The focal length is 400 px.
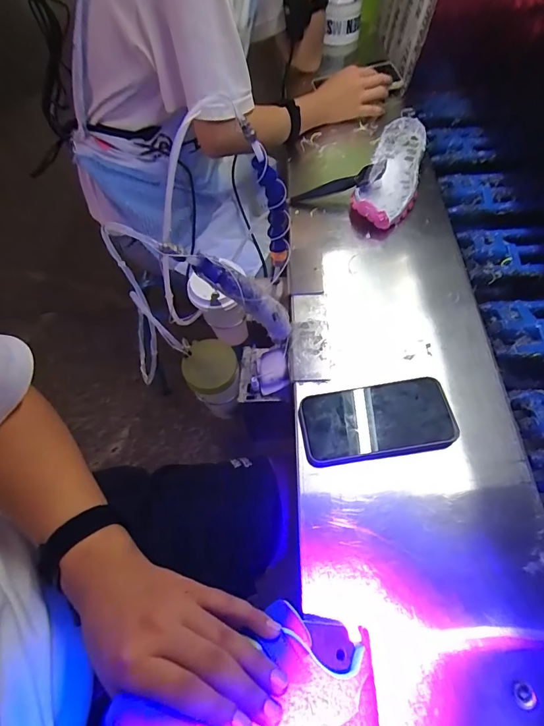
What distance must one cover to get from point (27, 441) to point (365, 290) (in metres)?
0.439

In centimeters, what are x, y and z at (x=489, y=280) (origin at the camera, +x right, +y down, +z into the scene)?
(32.5, -12.3, 59.9)

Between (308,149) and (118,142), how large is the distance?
351 millimetres

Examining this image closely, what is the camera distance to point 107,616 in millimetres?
305

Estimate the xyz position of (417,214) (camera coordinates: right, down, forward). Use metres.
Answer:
(0.227, -0.232, 0.624)

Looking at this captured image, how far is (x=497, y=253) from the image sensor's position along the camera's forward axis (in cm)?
61.8

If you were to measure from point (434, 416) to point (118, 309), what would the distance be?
1.494 metres

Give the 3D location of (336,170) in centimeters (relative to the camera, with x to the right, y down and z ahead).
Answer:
(11.9, -35.3, 73.6)

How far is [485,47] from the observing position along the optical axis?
43.92 inches

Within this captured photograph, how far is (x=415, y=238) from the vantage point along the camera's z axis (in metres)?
0.598

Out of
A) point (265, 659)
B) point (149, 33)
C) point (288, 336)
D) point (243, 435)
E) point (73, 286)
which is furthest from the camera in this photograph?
point (73, 286)

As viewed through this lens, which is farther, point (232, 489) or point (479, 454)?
point (232, 489)

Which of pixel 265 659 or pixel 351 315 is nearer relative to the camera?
pixel 265 659

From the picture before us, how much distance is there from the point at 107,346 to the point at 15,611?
1.271 m

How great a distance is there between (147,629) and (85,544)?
102mm

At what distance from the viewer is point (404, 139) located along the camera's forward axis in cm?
69.7

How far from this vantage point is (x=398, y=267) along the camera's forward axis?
22.32 inches

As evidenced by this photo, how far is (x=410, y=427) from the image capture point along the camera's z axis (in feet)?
1.425

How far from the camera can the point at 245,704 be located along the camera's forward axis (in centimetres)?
25.3

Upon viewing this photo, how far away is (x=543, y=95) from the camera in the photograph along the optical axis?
3.508ft

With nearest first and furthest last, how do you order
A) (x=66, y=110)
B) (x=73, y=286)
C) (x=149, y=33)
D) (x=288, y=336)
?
1. (x=288, y=336)
2. (x=149, y=33)
3. (x=66, y=110)
4. (x=73, y=286)

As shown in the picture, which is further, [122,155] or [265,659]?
[122,155]

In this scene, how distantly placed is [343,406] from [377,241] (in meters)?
0.289
